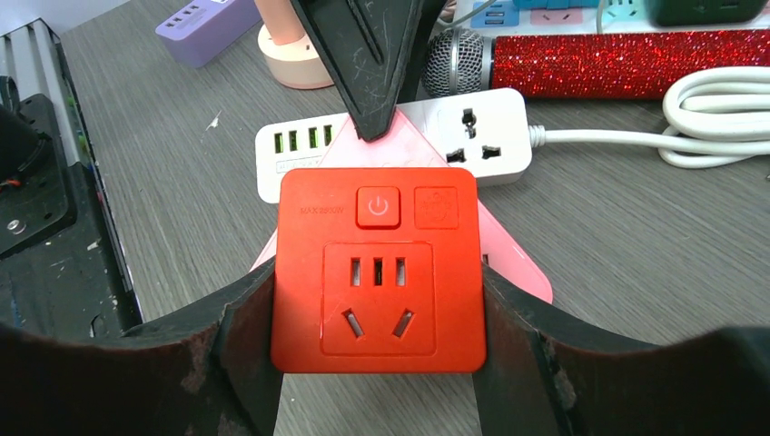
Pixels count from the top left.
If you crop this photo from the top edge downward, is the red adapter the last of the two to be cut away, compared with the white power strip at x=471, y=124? yes
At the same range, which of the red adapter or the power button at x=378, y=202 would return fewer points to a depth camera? the power button
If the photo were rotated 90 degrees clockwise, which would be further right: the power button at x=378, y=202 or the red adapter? the power button
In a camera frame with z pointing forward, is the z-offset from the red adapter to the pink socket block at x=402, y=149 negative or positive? positive
